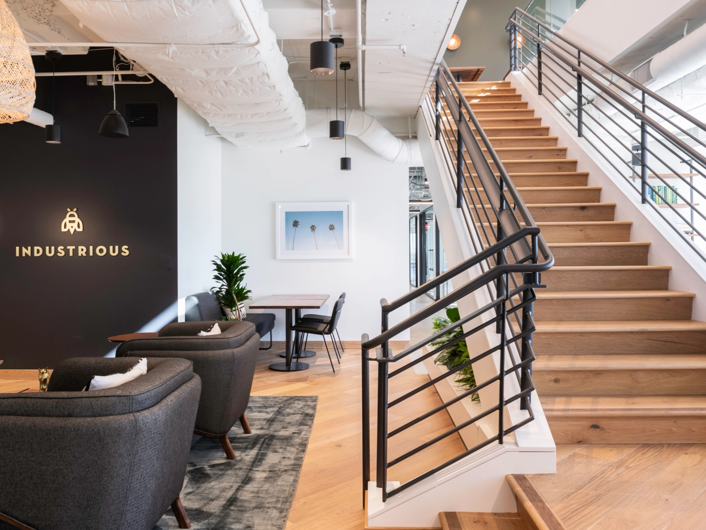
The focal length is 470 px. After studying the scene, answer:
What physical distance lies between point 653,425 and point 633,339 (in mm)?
564

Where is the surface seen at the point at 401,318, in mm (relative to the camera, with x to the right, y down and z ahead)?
(740, 825, 7284)

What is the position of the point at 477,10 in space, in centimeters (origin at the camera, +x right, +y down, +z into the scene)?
(238, -486, 911)

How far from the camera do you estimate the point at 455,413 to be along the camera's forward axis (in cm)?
330

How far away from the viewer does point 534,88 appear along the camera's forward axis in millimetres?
5729

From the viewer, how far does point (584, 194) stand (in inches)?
150

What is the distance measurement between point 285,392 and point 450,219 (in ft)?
8.25

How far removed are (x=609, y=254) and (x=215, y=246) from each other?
543cm

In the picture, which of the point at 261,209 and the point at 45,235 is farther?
the point at 261,209

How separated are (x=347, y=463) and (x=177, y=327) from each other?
1653 mm

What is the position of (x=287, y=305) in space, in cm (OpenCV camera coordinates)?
(-79, 48, 570)

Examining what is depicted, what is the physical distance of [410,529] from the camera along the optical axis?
1.99m

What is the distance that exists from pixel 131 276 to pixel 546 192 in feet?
15.2

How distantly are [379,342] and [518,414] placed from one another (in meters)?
0.74

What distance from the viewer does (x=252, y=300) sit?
23.8ft

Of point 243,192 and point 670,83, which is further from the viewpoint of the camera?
point 243,192

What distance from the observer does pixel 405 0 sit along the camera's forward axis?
3543 mm

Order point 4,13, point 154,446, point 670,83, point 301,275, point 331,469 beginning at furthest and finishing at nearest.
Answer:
1. point 301,275
2. point 670,83
3. point 331,469
4. point 4,13
5. point 154,446

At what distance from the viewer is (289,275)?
286 inches

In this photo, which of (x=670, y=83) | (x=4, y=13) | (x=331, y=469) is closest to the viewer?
(x=4, y=13)

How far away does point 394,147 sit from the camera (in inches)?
264

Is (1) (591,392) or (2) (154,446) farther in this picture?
(1) (591,392)

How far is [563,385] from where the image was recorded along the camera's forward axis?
7.76 feet
